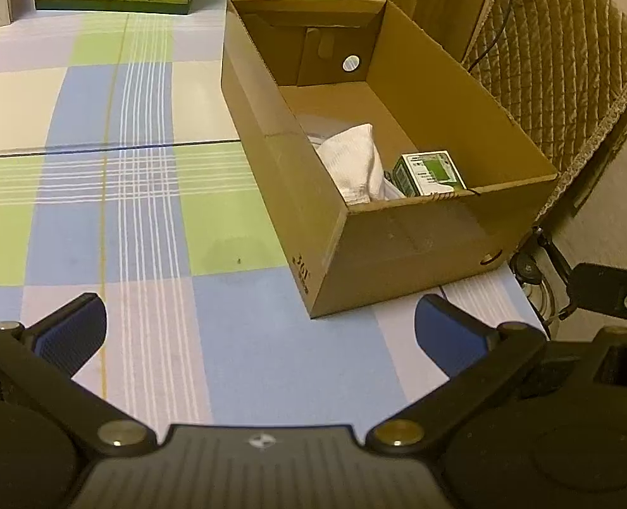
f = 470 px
What's the depth of pixel [282, 119] in this frame?
Approximately 360mm
What's the depth of pixel [185, 467] in this frame?
Approximately 57mm
What's the depth of pixel [558, 200] in this frame?
Approximately 831mm
What's the depth of pixel [376, 283] in this frame?
Approximately 374mm
What's the depth of pixel [355, 262] in this frame?
Approximately 337mm
What's the depth of pixel [442, 260] in this frame?
Approximately 388mm
How far off is pixel [300, 392] from whoever took this picture?
Approximately 346mm
What distance is there between pixel [376, 283] and pixel [442, 260]?
Approximately 62mm
